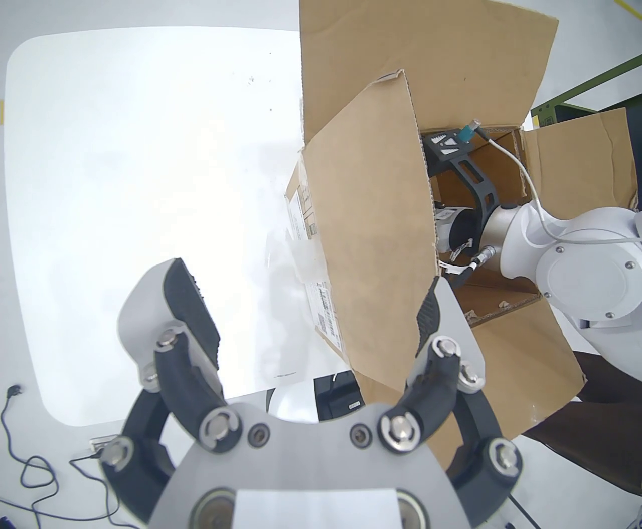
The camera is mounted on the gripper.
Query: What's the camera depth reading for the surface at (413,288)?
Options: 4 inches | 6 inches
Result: 6 inches
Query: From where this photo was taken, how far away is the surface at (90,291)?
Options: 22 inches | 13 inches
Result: 13 inches
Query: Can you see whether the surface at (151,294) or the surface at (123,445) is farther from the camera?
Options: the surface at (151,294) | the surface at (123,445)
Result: the surface at (151,294)
